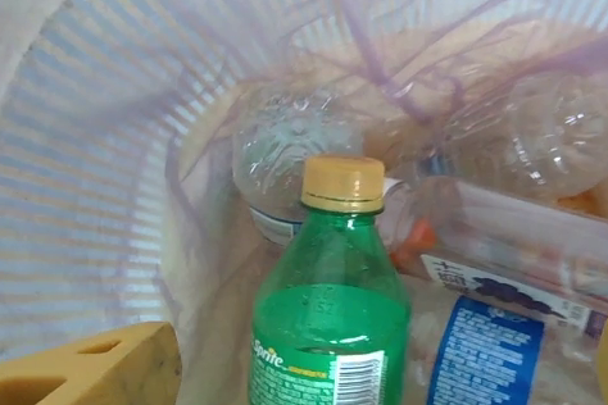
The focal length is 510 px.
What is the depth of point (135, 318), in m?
0.178
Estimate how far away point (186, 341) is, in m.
0.210
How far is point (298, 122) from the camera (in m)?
0.215
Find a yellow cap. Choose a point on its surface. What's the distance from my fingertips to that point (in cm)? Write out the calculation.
Where the fingertips would meet: at (388, 344), depth ≈ 9.3 cm
Yellow cap: at (344, 183), depth ≈ 17.7 cm
Ahead = object depth - fingertip depth = 17.7 - 9.3 = 8.4 cm
Right of the fingertips ≈ -1.4 cm
Down from the fingertips ≈ -2.5 cm
Straight-line distance = √(ahead² + right² + down²) = √(8.4² + (-1.4)² + (-2.5)²) = 8.9 cm
